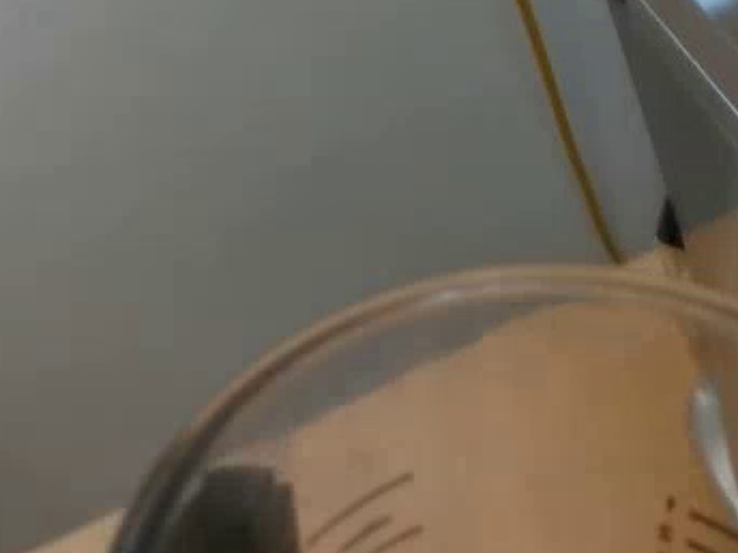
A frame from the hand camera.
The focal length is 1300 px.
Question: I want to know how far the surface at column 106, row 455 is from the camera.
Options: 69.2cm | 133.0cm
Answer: 133.0cm

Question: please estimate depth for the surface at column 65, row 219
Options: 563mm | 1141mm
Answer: 1141mm

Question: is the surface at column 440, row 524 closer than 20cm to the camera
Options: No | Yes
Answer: Yes

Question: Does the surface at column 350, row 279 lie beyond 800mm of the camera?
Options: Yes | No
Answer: Yes

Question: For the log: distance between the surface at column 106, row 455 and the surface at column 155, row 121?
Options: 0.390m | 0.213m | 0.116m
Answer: 0.390m

